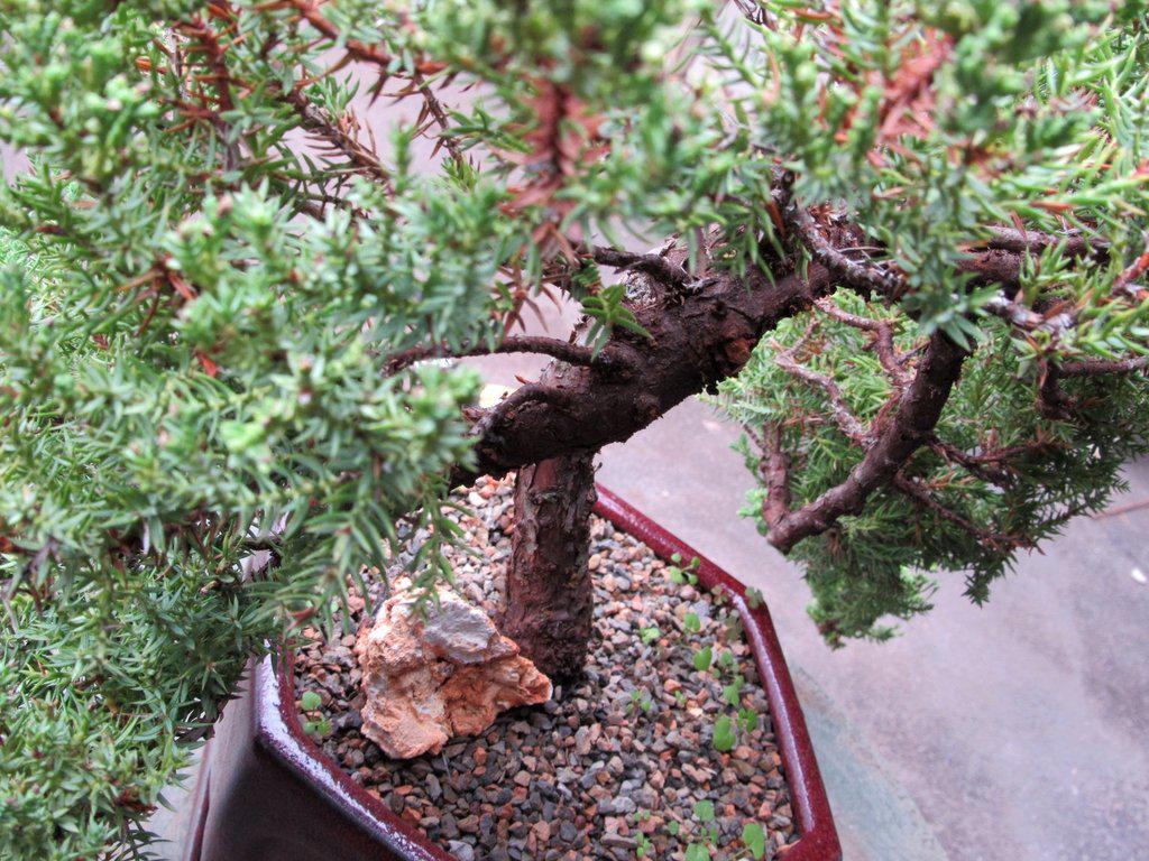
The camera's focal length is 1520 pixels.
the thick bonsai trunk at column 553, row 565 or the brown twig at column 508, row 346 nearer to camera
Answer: The brown twig.
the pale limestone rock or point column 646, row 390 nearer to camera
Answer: Point column 646, row 390.
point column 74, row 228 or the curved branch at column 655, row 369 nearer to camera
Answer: Point column 74, row 228.
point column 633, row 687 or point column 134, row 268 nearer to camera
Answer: Point column 134, row 268.
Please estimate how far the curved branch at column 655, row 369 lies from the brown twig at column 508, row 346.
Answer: 2.8 inches.
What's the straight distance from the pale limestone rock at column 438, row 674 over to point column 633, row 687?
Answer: 3.7 inches.
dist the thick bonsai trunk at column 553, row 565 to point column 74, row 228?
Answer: 10.1 inches.
